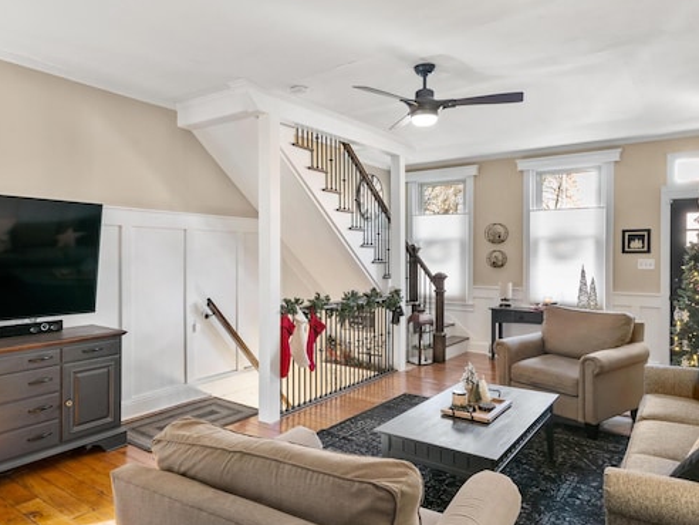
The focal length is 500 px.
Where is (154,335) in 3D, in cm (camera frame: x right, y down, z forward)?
(-181, 67, 455)

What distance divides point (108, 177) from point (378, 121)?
8.89 ft

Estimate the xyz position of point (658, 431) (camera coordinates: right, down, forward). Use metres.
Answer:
(1.69, 0.93, 2.78)

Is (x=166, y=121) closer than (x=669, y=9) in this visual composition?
No

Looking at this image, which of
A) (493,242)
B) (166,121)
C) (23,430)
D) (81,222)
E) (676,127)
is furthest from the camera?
(493,242)

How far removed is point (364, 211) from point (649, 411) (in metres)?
3.87

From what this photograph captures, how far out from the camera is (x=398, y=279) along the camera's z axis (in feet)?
19.8

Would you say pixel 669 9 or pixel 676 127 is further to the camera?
pixel 676 127

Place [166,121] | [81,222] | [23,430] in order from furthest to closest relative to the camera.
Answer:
[166,121], [81,222], [23,430]

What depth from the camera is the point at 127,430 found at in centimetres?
398

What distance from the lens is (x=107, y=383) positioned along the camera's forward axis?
3.63 meters

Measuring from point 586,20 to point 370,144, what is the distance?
2790 mm

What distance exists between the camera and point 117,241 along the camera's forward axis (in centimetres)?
422

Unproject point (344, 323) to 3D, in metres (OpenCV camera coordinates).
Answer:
(-0.06, 0.72, 5.86)

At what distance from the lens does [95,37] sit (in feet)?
10.5

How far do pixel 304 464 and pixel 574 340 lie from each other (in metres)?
3.81

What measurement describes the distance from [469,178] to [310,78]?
398 cm

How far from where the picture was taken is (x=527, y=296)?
6829 mm

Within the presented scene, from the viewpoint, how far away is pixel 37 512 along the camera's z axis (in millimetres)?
2762

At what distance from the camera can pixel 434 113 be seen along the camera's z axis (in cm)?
370

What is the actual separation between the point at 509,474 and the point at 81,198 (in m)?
3.81

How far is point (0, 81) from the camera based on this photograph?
3.50 metres

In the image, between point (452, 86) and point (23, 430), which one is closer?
point (23, 430)
